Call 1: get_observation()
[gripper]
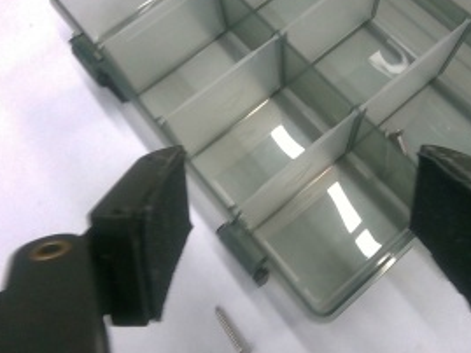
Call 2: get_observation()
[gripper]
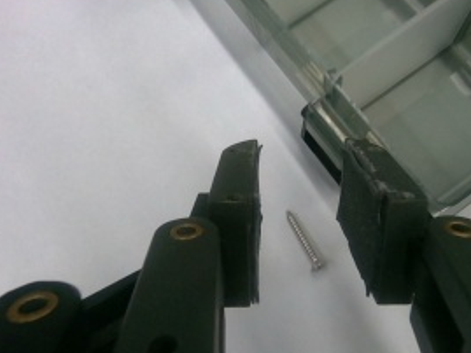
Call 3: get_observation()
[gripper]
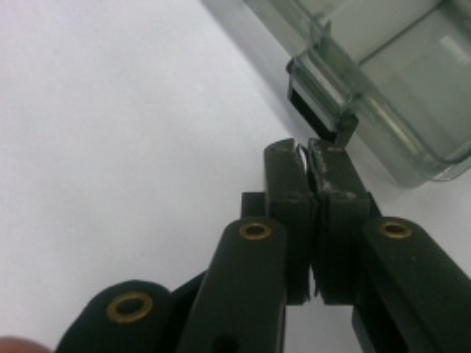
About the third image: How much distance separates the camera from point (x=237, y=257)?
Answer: About 2.7 inches
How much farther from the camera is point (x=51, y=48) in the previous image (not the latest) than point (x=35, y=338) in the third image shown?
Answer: 1.8 inches
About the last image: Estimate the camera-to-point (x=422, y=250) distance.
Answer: About 2.5 inches
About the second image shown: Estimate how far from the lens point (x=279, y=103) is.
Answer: About 6.1 inches
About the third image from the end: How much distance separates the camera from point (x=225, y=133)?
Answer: About 7.7 inches
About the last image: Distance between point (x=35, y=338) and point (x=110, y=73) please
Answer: About 4.0 inches
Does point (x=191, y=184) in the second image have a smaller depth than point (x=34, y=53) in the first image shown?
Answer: Yes
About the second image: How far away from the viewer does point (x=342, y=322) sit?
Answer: About 5.2 inches
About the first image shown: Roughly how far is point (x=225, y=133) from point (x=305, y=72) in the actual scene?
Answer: About 2.1 inches
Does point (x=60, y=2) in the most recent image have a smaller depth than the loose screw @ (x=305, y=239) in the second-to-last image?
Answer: No
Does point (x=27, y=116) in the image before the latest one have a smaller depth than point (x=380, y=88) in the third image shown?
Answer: No
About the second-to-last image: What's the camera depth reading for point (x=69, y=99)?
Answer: About 7.0 inches
